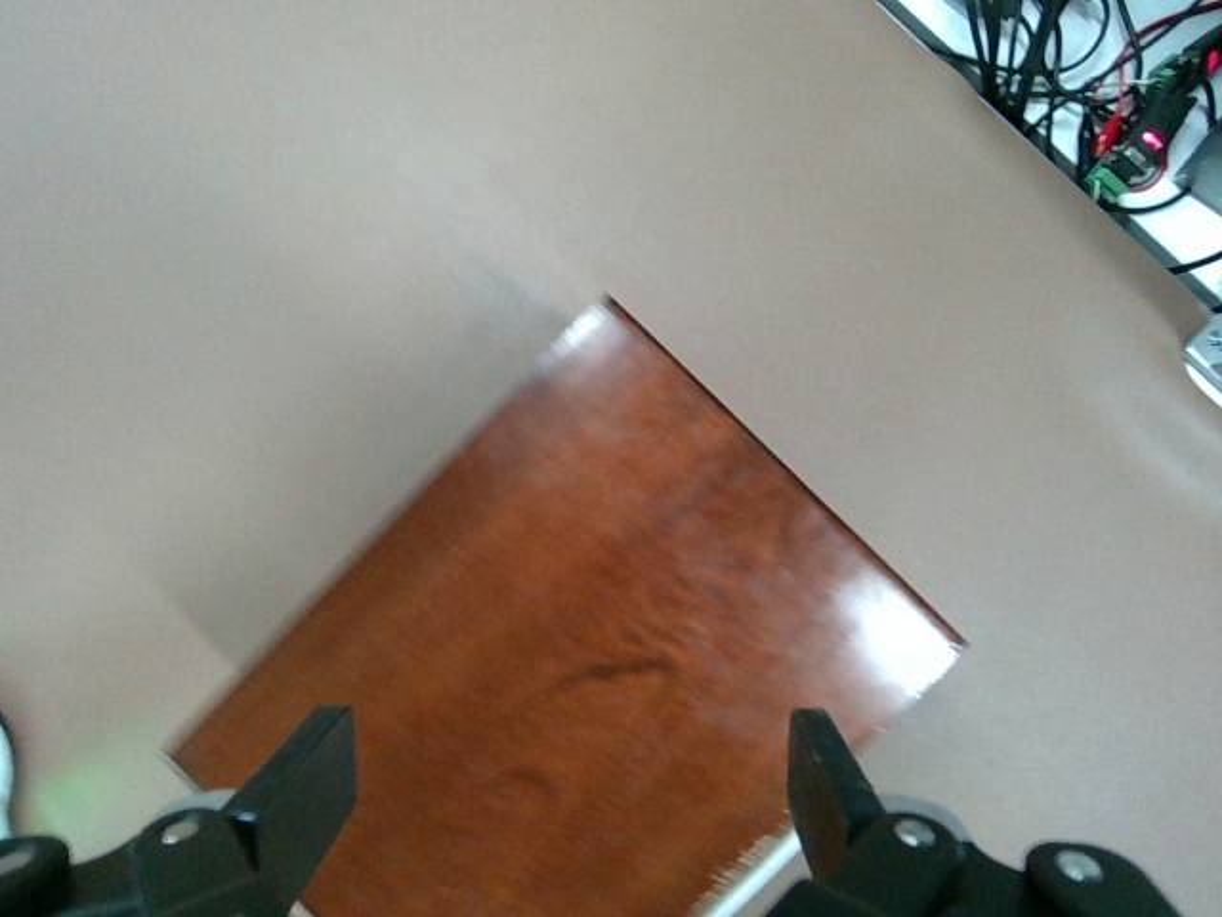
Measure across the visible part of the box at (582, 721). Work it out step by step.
Actual span ≈ 25.3 cm
Endpoints: (385, 530), (737, 871)
Span in pixels = √((737 - 385)² + (871 - 530)²) = 490 px
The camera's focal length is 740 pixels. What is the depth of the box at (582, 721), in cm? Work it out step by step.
Depth = focal length · actual span / span in pixels = 740 · 25.3 / 490 = 38.2 cm
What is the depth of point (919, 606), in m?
0.38
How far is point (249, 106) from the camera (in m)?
0.62
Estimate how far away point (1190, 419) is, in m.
0.57
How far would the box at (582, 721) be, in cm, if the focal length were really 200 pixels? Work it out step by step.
Depth = focal length · actual span / span in pixels = 200 · 25.3 / 490 = 10.3 cm
